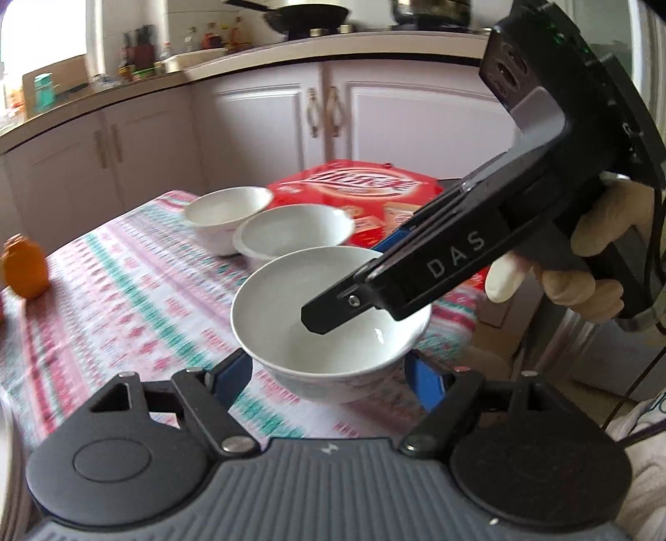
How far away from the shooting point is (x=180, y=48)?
99.1 cm

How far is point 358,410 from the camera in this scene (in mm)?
192

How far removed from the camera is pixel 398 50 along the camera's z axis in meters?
0.520

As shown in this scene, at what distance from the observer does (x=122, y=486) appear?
3.9 cm

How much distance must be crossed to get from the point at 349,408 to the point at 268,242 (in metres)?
0.190

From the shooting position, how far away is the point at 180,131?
1.023 meters

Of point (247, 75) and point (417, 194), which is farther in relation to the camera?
point (247, 75)

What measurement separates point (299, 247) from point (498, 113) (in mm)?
546

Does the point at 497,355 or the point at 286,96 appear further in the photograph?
the point at 497,355

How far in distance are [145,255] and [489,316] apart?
86.0cm

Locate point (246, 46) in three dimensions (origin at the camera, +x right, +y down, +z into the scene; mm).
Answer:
(-430, -1201, 1219)

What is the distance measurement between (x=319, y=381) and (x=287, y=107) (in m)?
0.876

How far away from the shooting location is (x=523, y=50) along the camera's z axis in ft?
0.256

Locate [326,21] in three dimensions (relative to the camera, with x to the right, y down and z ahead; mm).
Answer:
(-10, -881, 782)

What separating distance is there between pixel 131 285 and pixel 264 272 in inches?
9.14

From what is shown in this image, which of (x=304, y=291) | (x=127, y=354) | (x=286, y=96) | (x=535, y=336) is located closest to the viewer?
(x=304, y=291)

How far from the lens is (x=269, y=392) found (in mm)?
206

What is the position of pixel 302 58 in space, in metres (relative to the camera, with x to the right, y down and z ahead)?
(-0.074, -0.593, 0.677)

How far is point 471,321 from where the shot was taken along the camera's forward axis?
9.85 inches

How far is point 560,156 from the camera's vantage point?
8.0cm

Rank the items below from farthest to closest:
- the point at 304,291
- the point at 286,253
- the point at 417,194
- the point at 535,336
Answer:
the point at 535,336 → the point at 417,194 → the point at 286,253 → the point at 304,291

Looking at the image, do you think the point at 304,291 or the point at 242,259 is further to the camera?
the point at 242,259

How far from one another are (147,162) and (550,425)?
125.9 centimetres
